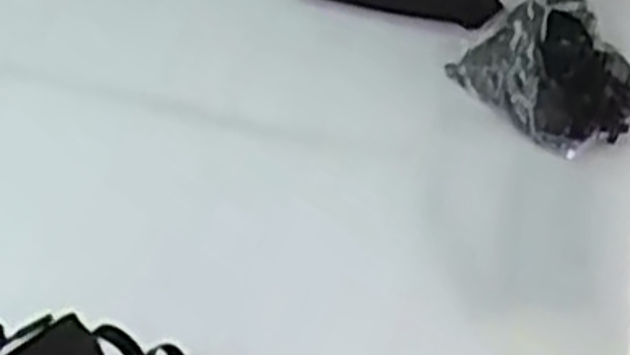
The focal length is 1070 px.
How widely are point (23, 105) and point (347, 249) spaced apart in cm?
29.0

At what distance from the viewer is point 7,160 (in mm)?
848

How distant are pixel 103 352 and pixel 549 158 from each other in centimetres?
37.3

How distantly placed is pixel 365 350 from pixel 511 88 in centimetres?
26.5

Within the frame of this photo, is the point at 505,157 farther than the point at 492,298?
Yes

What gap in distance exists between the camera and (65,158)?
831 mm

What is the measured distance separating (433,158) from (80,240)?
0.27 metres

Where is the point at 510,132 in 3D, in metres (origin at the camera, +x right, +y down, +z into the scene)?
(0.158, -0.036, 0.860)

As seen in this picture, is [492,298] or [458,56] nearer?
[492,298]

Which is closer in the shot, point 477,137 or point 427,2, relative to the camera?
point 477,137

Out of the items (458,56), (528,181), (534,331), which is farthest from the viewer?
(458,56)

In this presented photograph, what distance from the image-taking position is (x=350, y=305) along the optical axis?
74.8 centimetres

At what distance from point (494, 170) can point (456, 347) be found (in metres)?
0.16

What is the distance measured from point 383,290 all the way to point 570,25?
280 millimetres

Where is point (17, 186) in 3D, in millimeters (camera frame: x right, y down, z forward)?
(-225, 7, 837)

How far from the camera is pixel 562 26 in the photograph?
33.83 inches

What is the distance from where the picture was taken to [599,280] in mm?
740

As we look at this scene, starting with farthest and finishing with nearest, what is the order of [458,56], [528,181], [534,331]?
[458,56]
[528,181]
[534,331]

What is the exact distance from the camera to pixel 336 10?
0.98 metres

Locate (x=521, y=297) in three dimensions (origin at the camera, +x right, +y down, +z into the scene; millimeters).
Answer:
(145, 84, 741)

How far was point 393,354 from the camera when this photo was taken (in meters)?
0.73

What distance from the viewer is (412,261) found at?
0.77 meters

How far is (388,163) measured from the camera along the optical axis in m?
0.84
